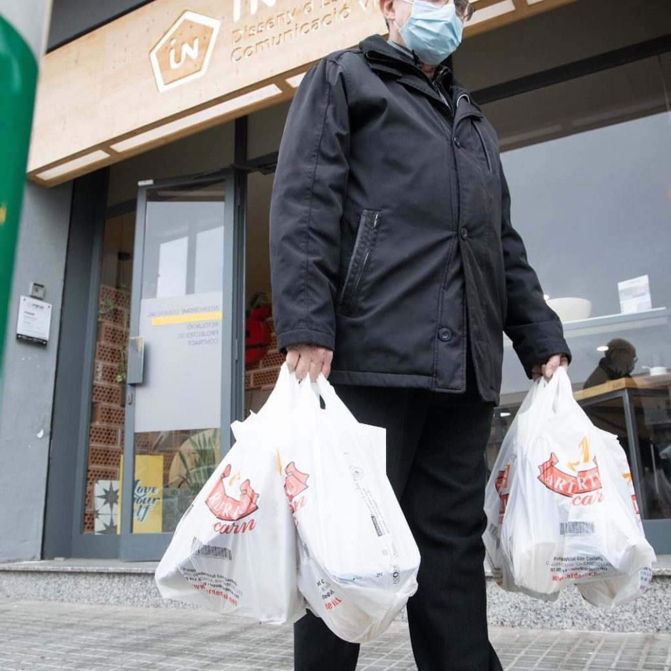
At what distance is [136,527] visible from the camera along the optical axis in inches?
178

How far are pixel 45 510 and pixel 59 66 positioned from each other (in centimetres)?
317

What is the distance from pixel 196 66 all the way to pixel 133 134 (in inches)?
24.3

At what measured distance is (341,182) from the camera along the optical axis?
1594mm

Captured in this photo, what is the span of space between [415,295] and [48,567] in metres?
3.67

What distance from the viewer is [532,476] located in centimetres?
167

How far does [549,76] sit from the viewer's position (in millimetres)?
4121

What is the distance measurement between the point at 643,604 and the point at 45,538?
391cm

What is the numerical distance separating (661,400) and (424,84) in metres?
2.56

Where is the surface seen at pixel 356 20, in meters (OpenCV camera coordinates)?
(0.11, -1.65, 3.63)

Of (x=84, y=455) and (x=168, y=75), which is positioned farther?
(x=84, y=455)

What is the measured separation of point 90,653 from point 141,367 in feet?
7.21

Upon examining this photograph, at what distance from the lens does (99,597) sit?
4051mm

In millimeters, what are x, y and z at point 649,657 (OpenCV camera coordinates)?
(1036, 1062, 2279)

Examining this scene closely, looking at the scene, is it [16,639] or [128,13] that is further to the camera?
[128,13]

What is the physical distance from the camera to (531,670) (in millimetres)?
2211

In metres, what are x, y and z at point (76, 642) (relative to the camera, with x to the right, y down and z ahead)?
(-1.15, 1.36, 3.07)

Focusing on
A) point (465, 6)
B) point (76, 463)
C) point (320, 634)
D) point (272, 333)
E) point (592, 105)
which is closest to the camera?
point (320, 634)

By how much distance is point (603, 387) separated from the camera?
381cm

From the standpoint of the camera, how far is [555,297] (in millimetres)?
4176

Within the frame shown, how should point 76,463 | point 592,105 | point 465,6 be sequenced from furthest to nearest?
1. point 76,463
2. point 592,105
3. point 465,6

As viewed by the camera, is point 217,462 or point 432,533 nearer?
point 432,533

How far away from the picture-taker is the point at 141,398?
15.5ft
